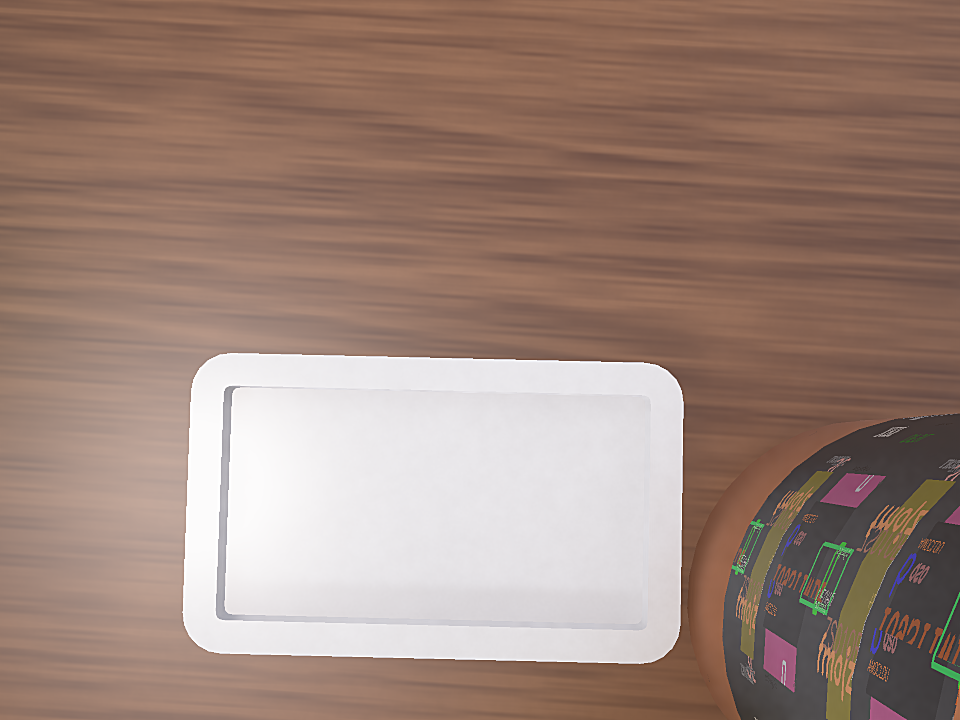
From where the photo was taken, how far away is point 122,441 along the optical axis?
27.0 cm

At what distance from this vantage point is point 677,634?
0.256 m

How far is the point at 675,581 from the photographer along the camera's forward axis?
25.6 cm

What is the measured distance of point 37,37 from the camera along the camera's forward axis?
0.905 feet

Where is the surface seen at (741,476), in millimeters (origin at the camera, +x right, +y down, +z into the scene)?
(53, 24, 266)

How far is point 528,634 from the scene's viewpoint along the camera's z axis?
25.6 cm

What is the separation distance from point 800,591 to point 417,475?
104 mm

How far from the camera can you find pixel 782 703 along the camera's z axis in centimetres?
18.3

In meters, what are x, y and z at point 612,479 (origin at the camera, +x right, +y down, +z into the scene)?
(0.027, 0.024, 0.266)

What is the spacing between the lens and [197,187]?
0.274 metres

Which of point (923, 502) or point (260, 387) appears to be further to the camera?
point (260, 387)

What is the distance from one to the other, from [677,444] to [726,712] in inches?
2.06

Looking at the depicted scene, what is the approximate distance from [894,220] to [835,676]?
0.142 m

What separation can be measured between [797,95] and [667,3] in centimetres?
3.4

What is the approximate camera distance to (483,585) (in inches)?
10.44
